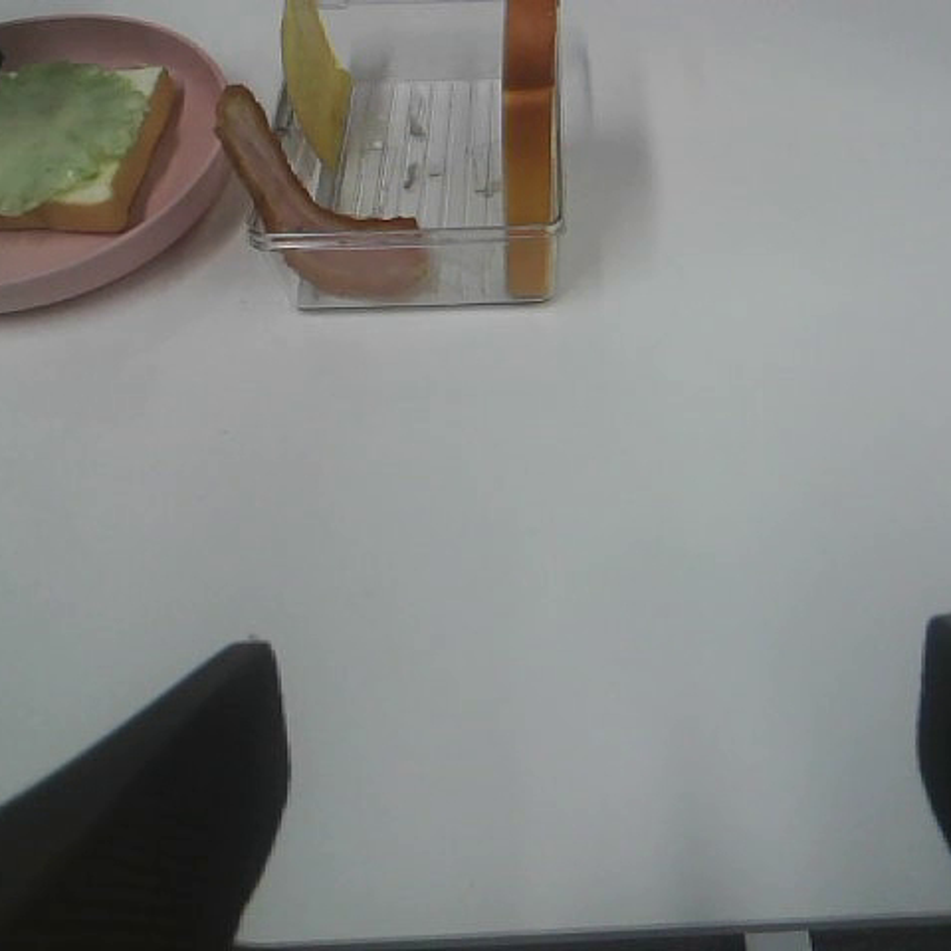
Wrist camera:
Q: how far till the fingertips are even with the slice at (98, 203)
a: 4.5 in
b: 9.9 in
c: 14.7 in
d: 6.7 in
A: c
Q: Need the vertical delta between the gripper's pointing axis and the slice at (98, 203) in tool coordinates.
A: Up: 0.4 in
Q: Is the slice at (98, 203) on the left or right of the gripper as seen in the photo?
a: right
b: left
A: b
